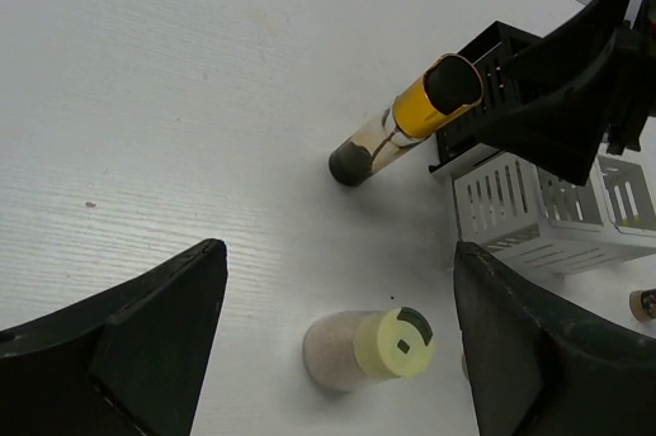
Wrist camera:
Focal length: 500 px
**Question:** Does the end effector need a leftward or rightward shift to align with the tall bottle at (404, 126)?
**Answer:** right

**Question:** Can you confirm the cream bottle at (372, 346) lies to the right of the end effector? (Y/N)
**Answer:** Y

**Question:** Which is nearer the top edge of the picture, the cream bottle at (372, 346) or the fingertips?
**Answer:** the fingertips

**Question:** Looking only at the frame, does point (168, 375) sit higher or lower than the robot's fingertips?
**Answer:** lower

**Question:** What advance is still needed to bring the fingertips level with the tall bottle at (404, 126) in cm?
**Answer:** roughly 20.6 cm

